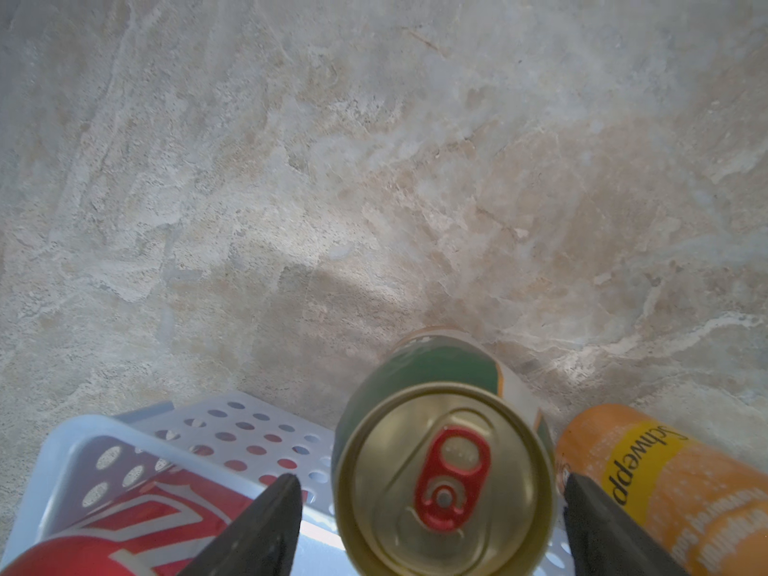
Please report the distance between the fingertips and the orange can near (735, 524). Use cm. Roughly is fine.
9 cm.
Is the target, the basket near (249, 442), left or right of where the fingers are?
That's left.
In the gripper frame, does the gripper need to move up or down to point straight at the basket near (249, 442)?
It's down in the gripper's frame.
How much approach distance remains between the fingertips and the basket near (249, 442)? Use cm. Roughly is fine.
Approx. 4 cm.
